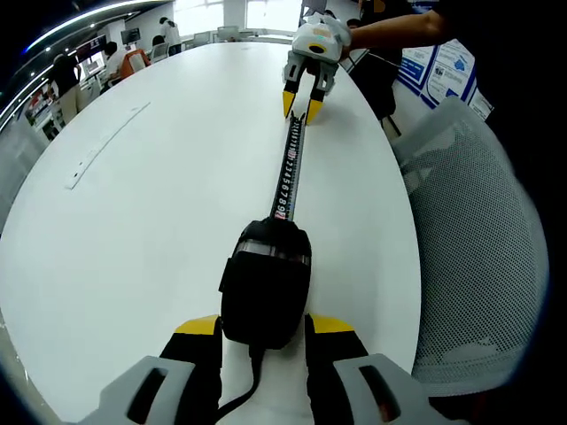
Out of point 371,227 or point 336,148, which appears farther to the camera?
point 336,148

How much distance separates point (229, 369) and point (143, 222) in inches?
7.41

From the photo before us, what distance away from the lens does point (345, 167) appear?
0.249 meters

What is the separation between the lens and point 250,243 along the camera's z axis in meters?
0.095

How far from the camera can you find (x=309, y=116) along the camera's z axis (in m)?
0.285

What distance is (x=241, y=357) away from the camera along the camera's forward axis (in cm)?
13.6

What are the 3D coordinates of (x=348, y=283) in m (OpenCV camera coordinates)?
(0.075, 0.061, 0.173)

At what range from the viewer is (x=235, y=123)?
28.5cm

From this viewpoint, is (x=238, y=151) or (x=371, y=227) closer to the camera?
(x=371, y=227)

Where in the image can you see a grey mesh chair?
(469, 240)

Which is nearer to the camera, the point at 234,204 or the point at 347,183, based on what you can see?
the point at 234,204

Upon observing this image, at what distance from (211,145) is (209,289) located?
0.204 meters

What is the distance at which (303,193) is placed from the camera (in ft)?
0.724

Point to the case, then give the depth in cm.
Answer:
(267, 283), 8.3 cm

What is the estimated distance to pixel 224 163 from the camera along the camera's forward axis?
237 mm

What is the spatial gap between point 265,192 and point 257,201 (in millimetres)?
16

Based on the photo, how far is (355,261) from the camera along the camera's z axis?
185mm

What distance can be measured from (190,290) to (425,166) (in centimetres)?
42.5

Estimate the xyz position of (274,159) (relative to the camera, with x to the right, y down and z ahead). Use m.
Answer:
(0.000, -0.087, 0.245)
